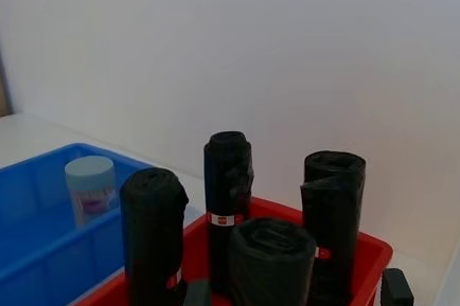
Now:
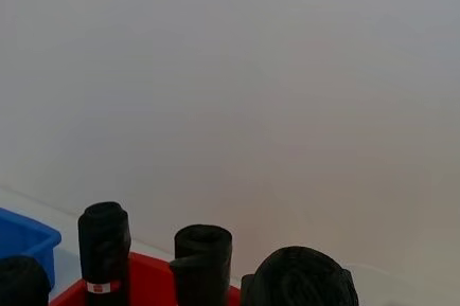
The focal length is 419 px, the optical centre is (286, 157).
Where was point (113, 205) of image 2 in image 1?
[238, 134]
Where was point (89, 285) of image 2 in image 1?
[214, 217]
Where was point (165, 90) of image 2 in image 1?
[278, 33]
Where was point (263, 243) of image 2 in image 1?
[380, 193]
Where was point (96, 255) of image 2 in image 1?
[223, 183]
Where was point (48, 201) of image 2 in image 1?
[160, 159]
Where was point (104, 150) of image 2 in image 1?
[214, 103]
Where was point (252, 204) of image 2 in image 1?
[370, 151]
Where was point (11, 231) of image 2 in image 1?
hidden
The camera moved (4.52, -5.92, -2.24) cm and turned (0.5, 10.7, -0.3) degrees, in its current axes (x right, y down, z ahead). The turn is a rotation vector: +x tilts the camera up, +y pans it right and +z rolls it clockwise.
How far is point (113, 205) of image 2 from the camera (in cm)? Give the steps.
Match in image 1: (238, 134)
Lens distortion: small
Corrected for the turn = (238, 134) rotated by (-0.5, -10.7, 0.3) degrees = (156, 136)
Parallax in y = 136 − 205 = -69 px
Pixels from centre = 136 − 157 = -21 px
Depth = (focal length × move down − pixels from centre × move ahead) / parallax = (419 × (-5.92) − (-21) × (-2.24)) / (-69) = (-2480.48 − 47.04) / (-69) = -2527.52 / (-69) = 36.6 cm
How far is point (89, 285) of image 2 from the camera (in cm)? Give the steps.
Match in image 1: (214, 217)
Lens distortion: small
Corrected for the turn = (214, 217) rotated by (-0.5, -10.7, 0.3) degrees = (129, 223)
Parallax in y = 223 − 285 = -62 px
Pixels from centre = 223 − 157 = 66 px
Depth = (focal length × move down − pixels from centre × move ahead) / parallax = (419 × (-5.92) − 66 × (-2.24)) / (-62) = (-2480.48 − (-147.84)) / (-62) = -2332.64 / (-62) = 37.6 cm
